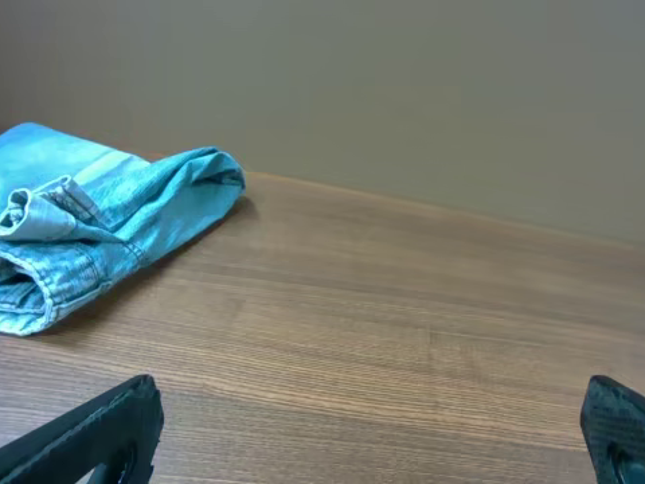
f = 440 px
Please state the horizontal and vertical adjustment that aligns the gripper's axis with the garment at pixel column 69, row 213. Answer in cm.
left 21.9 cm / down 4.5 cm
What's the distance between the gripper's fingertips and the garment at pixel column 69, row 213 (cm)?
31.1 cm
